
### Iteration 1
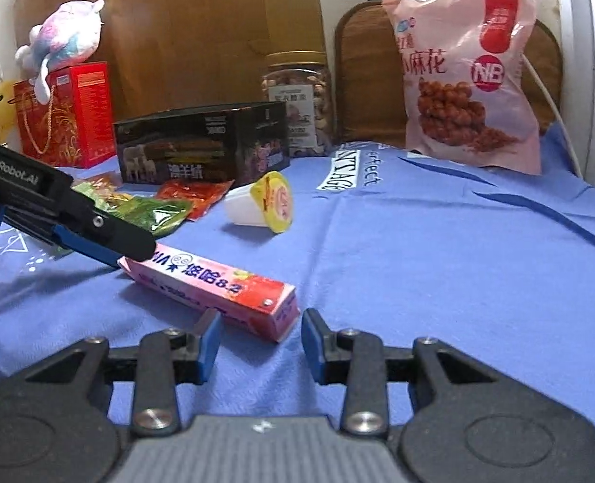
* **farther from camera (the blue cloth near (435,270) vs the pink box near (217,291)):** The blue cloth.

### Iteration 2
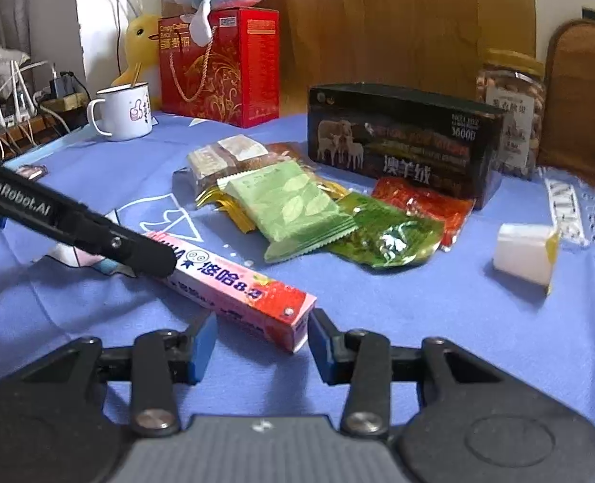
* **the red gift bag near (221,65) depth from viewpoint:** 50.2 centimetres.
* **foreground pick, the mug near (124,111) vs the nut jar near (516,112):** The nut jar.
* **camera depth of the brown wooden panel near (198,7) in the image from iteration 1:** 49.5 centimetres.

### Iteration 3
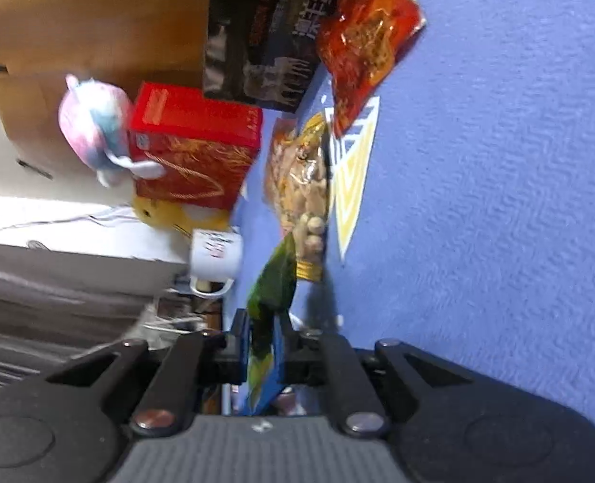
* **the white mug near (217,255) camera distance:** 55.5 centimetres.
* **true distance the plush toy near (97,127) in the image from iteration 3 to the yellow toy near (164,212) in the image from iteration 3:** 25.8 centimetres.
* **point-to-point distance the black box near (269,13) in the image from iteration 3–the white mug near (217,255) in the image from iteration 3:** 41.3 centimetres.
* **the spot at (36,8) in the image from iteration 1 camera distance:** 52.4 centimetres.
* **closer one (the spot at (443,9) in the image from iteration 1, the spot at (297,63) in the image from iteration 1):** The spot at (443,9) in the image from iteration 1.
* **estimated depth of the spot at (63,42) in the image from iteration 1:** 44.1 centimetres.
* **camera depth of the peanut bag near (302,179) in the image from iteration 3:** 21.0 centimetres.
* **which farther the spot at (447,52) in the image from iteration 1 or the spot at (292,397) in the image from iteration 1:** The spot at (447,52) in the image from iteration 1.
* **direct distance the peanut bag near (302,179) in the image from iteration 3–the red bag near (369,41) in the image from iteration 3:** 9.3 centimetres.
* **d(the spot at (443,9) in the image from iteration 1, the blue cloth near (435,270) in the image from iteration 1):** 33.9 centimetres.
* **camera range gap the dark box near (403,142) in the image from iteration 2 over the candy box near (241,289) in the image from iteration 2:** 14.6 centimetres.
